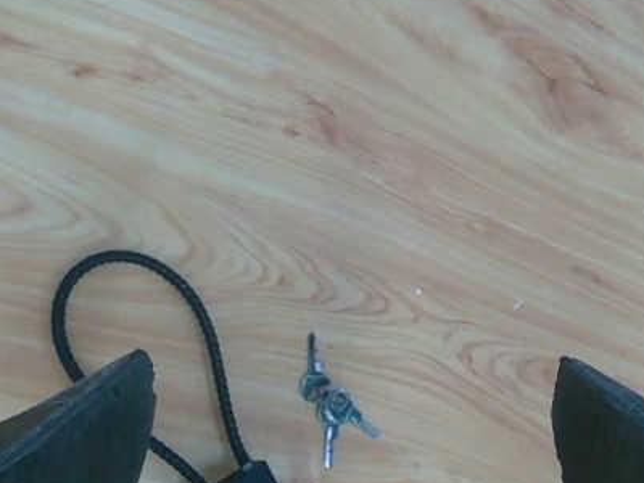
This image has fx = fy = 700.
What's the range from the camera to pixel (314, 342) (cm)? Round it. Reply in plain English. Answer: The estimated depth of pixel (314, 342) from the camera is 33 cm.
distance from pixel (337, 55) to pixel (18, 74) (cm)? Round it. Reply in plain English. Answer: The segment joining pixel (337, 55) and pixel (18, 74) has a length of 15 cm.
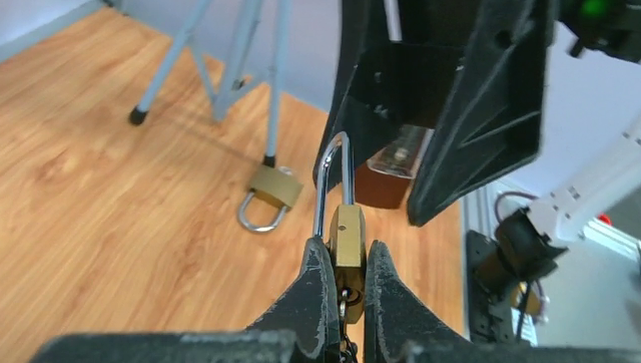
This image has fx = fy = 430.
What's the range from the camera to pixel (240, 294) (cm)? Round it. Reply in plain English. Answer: The estimated depth of pixel (240, 294) from the camera is 50 cm.
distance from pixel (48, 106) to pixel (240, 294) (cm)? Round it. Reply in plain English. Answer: The segment joining pixel (48, 106) and pixel (240, 294) has a length of 35 cm.
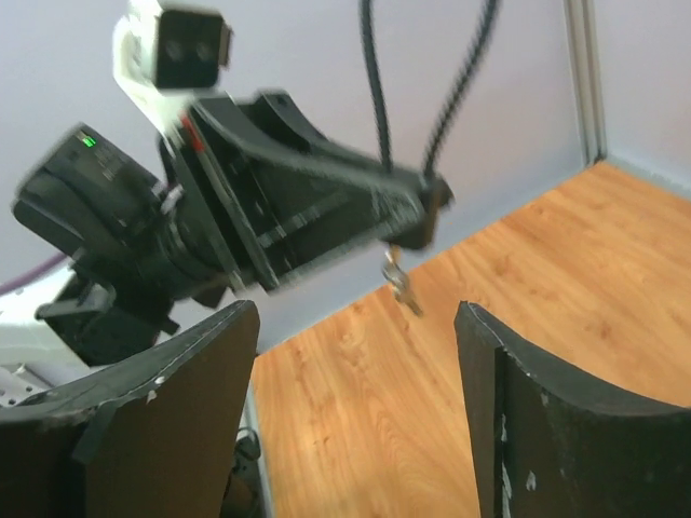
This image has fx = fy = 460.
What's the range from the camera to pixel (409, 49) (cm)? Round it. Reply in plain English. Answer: The estimated depth of pixel (409, 49) from the camera is 67 cm.
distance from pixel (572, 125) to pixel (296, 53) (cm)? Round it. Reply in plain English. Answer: The segment joining pixel (572, 125) and pixel (296, 53) has a length of 51 cm.
